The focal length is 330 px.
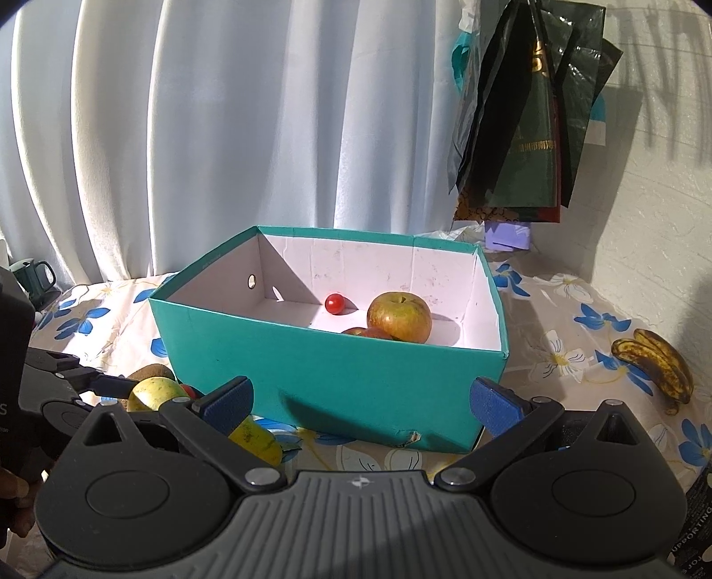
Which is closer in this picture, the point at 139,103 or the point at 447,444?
the point at 447,444

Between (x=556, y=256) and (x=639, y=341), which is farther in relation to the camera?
(x=556, y=256)

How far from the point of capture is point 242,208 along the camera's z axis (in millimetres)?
555

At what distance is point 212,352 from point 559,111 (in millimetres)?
499

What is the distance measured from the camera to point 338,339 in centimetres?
21.1

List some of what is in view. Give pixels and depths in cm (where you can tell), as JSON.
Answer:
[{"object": "green mug", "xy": [30, 272]}, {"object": "red-yellow apple", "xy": [400, 316], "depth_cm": 33.6}, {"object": "cherry tomato", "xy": [334, 304], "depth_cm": 42.6}, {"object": "teal box", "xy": [334, 369], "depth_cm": 22.5}]

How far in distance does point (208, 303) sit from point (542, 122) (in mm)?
459

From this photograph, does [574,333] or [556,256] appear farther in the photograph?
[556,256]

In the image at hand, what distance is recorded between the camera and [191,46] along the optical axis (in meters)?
0.358

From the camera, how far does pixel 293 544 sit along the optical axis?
3.9 cm

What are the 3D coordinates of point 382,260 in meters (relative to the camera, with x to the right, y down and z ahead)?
(0.026, -0.048, 0.406)

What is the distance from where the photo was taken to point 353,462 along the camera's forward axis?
0.799ft

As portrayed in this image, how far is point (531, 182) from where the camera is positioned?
37.6cm

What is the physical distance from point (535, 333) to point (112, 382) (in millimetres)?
474

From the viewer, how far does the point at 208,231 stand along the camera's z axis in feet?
1.793

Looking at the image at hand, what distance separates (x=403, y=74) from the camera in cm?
48.6

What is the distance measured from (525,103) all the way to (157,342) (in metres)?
0.569

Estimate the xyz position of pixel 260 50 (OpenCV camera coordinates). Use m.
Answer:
(-0.166, -0.414, 0.417)
